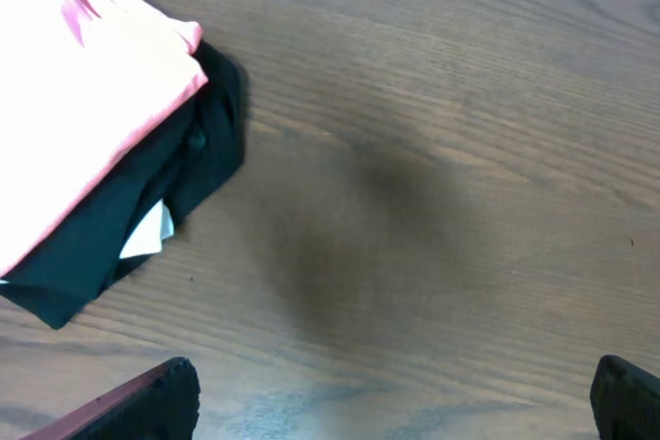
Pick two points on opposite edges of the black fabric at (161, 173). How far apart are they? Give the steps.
Physical span ≈ 20.9 cm
Opposite edges: (38, 317), (240, 81)
Apparent span = √((240 - 38)² + (317 - 81)²) = 311 px
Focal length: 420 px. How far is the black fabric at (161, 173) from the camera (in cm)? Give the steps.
Distance = focal length × physical span / apparent span = 420 × 20.9 / 311 = 28.2 cm
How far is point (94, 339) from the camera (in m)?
0.28
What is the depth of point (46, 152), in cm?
20.9
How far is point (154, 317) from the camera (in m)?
0.29
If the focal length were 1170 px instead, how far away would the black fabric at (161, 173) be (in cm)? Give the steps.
Distance = focal length × physical span / apparent span = 1170 × 20.9 / 311 = 78.6 cm
